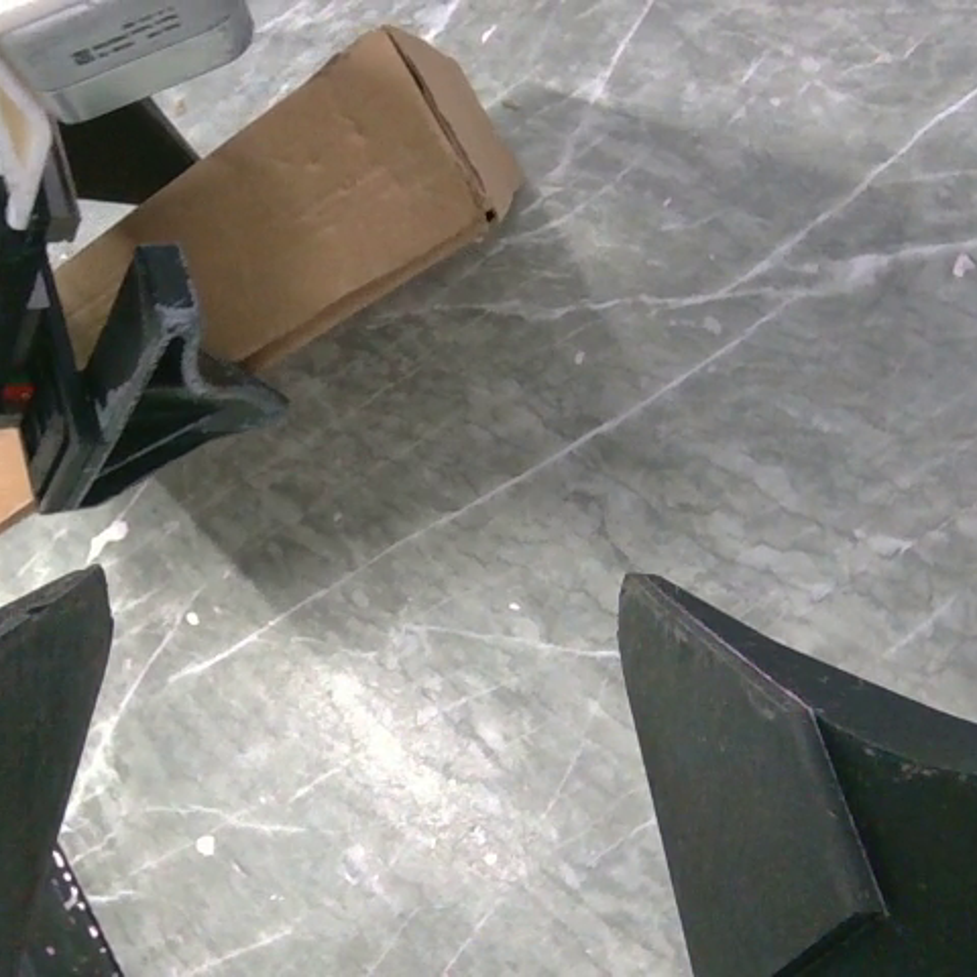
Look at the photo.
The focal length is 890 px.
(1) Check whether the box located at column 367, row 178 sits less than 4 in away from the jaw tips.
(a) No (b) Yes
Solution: (a)
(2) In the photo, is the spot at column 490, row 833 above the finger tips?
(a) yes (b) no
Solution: (b)
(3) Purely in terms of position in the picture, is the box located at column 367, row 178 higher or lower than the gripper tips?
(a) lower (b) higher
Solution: (b)
